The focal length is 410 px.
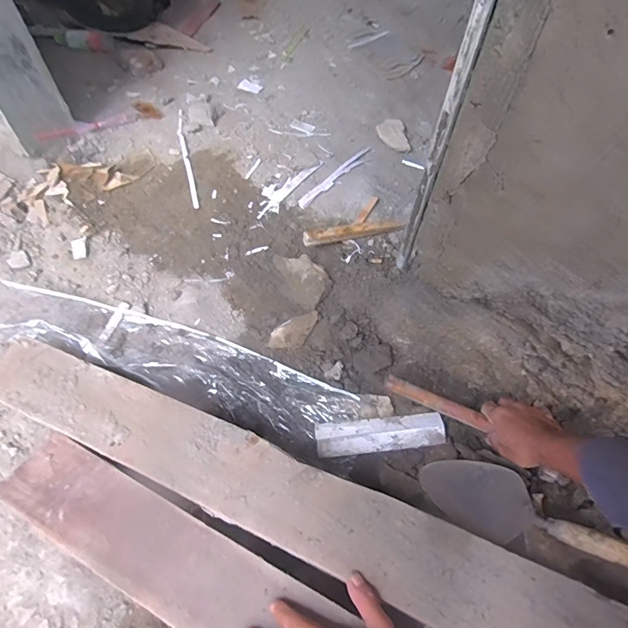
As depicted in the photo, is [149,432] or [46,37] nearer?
[149,432]

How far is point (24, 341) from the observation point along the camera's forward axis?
27.75 inches

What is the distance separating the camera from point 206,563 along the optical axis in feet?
1.698

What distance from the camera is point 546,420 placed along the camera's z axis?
57.3cm

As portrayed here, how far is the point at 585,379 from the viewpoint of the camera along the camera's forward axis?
61.6 centimetres

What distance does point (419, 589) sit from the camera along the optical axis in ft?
1.580

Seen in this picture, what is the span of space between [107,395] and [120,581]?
257 millimetres

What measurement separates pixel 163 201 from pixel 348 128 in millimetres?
533

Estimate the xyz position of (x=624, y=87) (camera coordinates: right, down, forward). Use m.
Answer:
(0.251, -0.183, 0.330)

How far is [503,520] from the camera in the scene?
54.9 centimetres

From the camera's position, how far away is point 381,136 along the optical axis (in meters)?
1.070

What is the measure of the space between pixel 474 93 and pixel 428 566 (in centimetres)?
52.6

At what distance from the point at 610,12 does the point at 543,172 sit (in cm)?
13.9

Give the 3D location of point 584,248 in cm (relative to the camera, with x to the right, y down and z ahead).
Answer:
(30.1, -7.3, 45.4)

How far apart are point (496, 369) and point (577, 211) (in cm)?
32.8

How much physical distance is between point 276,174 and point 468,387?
0.629m

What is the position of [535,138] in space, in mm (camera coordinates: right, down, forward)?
(213, -169, 393)

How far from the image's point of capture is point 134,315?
80.2 centimetres

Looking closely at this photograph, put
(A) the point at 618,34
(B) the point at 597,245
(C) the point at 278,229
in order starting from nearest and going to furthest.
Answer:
(A) the point at 618,34 → (B) the point at 597,245 → (C) the point at 278,229

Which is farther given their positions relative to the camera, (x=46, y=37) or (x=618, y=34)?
(x=46, y=37)

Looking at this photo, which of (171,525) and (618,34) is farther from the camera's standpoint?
(171,525)

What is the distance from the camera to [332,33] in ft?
4.618

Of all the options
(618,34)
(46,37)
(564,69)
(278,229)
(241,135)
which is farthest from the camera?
(46,37)
